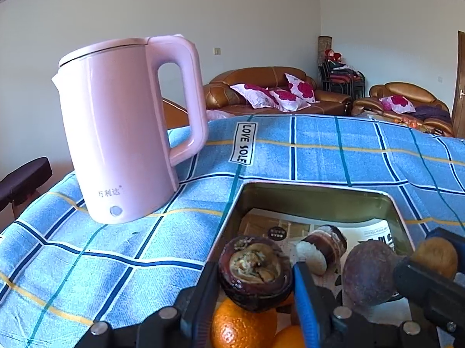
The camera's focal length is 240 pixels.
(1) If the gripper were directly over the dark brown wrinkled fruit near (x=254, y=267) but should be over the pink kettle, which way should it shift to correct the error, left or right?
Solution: left
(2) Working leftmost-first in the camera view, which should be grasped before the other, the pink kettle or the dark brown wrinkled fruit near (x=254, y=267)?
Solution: the pink kettle
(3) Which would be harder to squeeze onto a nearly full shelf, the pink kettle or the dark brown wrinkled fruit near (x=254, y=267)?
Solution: the pink kettle
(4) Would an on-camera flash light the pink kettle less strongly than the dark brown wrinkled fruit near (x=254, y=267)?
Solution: yes
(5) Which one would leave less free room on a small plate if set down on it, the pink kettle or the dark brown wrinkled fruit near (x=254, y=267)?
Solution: the pink kettle
